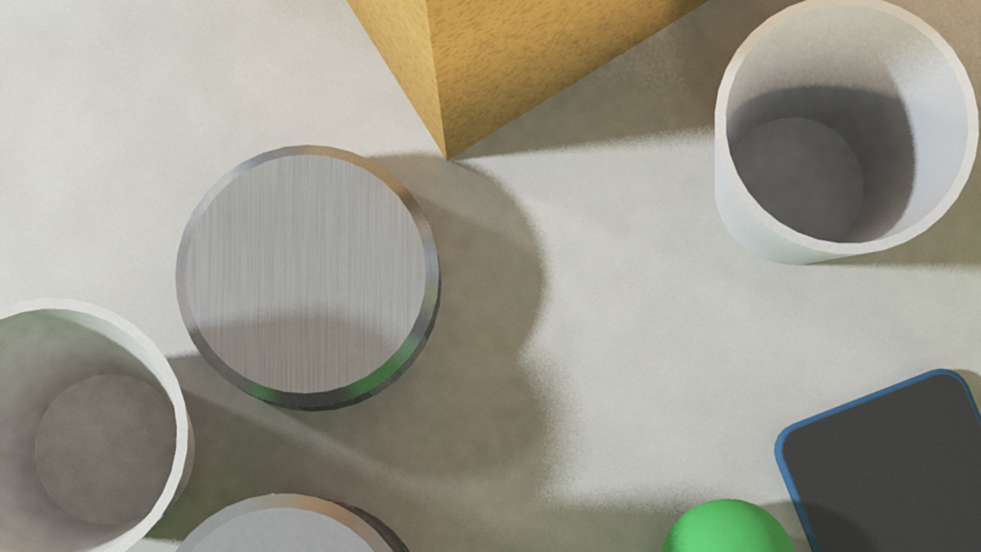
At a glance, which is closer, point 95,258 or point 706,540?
point 706,540

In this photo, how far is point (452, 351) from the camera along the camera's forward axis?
698 mm

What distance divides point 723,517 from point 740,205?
109 millimetres

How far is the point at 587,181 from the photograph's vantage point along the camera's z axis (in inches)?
27.77

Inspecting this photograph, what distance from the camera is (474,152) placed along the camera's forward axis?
70.7 cm

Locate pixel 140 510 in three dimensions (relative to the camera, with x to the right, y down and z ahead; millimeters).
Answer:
(-116, 78, 688)

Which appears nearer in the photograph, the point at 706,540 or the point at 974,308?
the point at 706,540

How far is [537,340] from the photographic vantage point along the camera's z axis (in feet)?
2.293

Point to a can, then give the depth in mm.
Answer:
(309, 277), 666 mm

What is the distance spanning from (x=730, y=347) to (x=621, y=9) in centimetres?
12.7

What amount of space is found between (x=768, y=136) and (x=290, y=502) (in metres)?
0.221

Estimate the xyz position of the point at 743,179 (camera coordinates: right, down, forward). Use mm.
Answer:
(85, -32, 701)

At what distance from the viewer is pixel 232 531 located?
0.582 m

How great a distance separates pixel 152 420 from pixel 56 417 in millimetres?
32

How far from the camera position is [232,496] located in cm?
69.3

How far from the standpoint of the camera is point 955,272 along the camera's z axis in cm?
70.1

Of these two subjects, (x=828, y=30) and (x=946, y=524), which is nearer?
(x=828, y=30)

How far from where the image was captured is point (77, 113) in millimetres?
709
